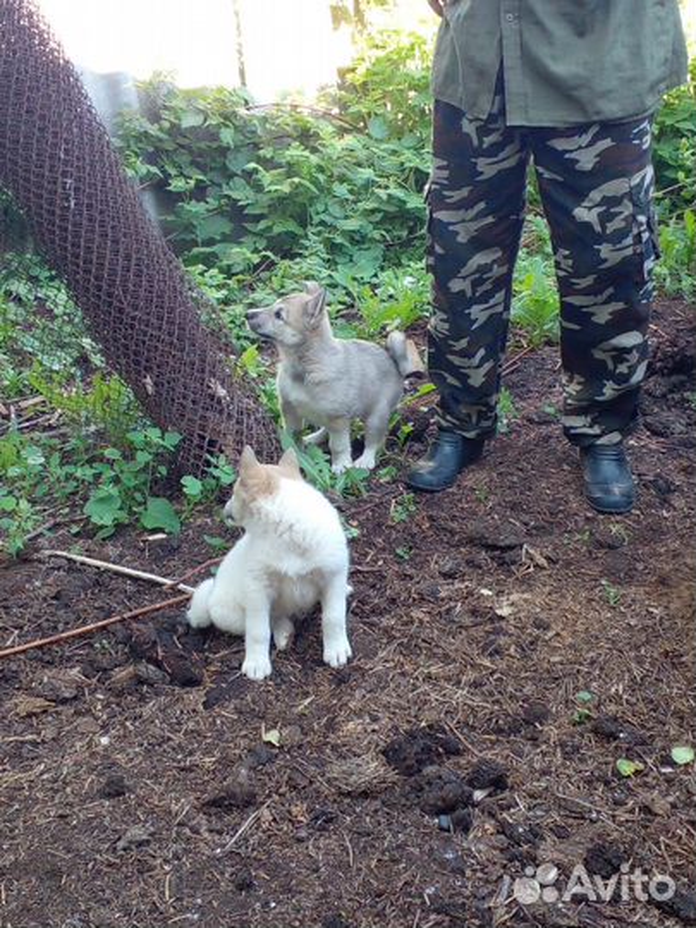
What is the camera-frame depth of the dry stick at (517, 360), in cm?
524.2
